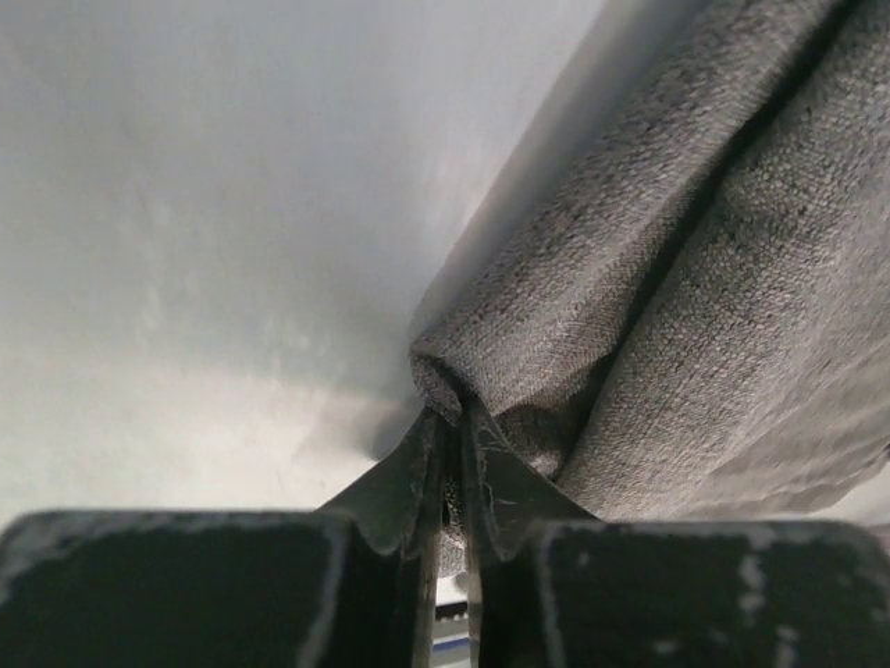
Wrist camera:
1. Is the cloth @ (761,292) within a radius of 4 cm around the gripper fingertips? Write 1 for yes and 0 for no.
0
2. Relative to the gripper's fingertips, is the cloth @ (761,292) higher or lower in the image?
higher
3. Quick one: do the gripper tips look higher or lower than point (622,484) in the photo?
higher
